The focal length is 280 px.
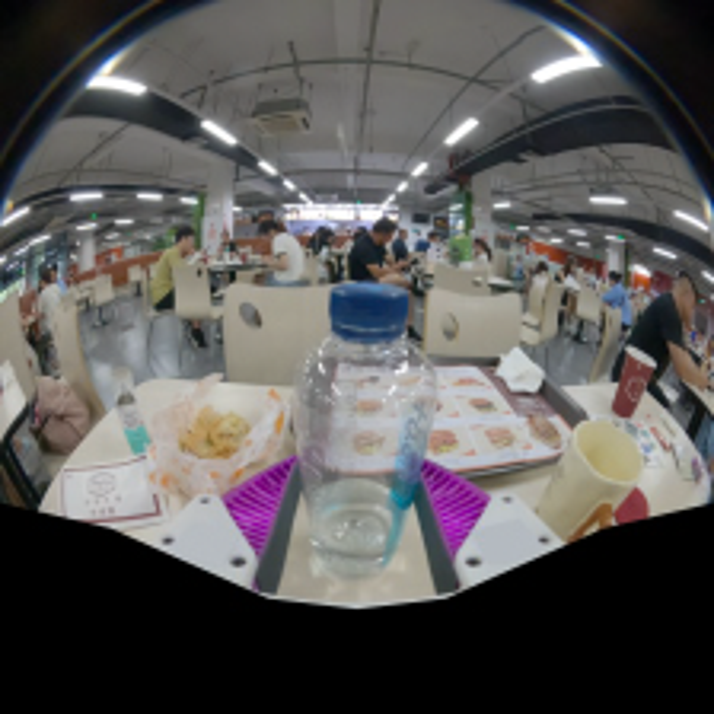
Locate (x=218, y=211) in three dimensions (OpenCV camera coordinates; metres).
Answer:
(-3.263, -3.336, 5.233)

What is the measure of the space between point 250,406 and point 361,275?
2.249 m

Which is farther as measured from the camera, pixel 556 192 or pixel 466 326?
pixel 556 192

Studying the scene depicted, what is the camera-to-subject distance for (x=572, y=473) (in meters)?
0.150

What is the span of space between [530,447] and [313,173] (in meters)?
7.655

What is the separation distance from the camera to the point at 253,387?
1.400 feet

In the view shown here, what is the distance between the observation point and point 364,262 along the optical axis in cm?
241.8

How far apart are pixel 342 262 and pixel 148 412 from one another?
329.0 cm

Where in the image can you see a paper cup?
(591, 476)

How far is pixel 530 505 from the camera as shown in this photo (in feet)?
0.711

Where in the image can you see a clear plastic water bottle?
(361, 431)

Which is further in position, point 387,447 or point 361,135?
point 361,135

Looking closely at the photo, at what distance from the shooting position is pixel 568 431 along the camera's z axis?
31.4 cm

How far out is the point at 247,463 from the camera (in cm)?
22.8

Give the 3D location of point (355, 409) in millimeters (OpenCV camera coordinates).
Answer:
(-1, 17, 88)

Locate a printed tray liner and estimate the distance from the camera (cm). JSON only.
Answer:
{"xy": [495, 419], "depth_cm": 34.8}

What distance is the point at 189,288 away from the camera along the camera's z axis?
5.347 ft

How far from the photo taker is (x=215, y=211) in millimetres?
5208

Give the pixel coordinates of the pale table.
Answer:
(183, 505)

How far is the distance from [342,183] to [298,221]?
1.559m

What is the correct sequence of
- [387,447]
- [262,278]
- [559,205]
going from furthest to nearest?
[559,205] → [262,278] → [387,447]
